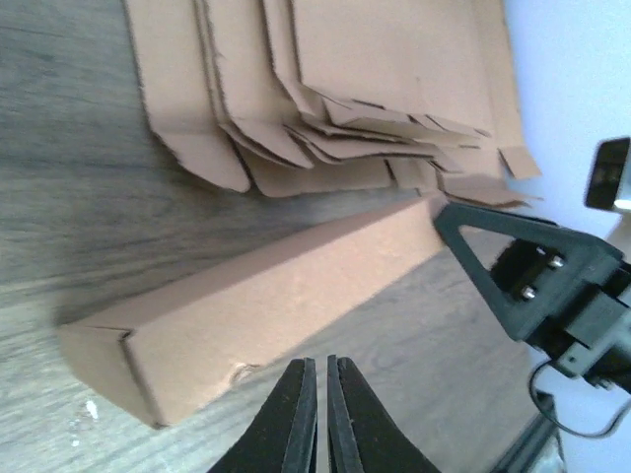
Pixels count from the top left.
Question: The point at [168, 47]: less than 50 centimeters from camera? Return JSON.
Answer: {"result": true}

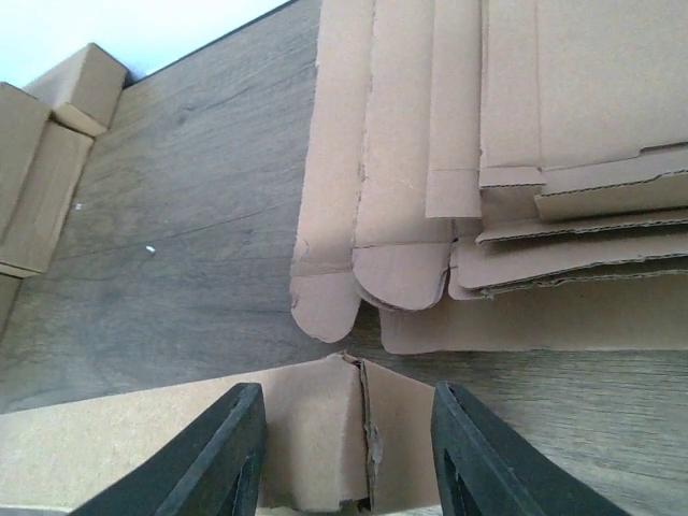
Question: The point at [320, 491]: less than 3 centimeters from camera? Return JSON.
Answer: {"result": false}

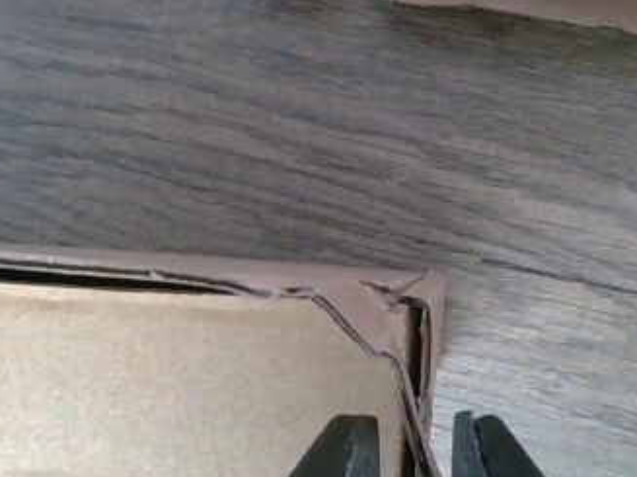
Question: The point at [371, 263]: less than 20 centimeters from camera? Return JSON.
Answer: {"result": false}

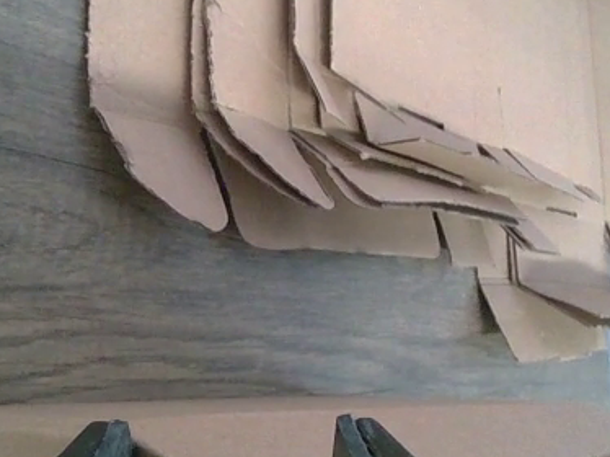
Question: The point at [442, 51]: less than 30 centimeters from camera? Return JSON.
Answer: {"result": false}

